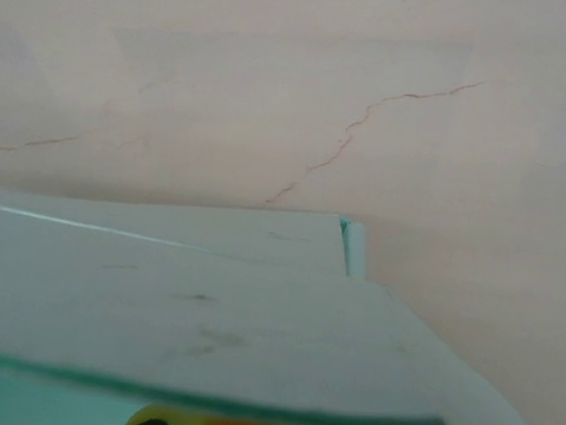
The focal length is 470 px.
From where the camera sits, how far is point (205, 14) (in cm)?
32.3

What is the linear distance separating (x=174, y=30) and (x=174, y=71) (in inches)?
1.83

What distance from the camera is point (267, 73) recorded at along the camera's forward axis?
0.917ft

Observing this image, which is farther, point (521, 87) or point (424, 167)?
point (521, 87)

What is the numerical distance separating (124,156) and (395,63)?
167 mm

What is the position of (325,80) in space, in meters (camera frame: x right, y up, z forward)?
(0.025, 0.078, 0.273)

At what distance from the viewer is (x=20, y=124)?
0.265m

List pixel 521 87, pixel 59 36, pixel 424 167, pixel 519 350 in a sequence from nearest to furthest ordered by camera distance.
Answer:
pixel 519 350 < pixel 424 167 < pixel 521 87 < pixel 59 36

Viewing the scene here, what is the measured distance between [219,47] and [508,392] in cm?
25.0

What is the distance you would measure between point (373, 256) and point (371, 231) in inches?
0.51

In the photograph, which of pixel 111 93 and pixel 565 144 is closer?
pixel 565 144

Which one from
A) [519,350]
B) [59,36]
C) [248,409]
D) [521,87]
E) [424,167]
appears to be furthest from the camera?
[59,36]

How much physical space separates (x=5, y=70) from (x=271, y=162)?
0.190m

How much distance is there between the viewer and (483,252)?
0.648ft

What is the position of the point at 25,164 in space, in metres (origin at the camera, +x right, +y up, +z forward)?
(-0.133, 0.025, 0.245)

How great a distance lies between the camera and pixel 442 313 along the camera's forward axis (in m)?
0.182

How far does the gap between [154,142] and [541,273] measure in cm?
19.7

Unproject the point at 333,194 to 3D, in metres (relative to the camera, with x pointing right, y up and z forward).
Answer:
(0.025, 0.009, 0.221)

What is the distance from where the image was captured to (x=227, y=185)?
22.8 cm

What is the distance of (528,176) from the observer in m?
0.221

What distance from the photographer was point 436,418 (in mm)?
65

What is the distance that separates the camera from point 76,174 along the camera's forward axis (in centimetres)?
23.9

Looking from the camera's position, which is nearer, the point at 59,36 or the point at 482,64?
the point at 482,64
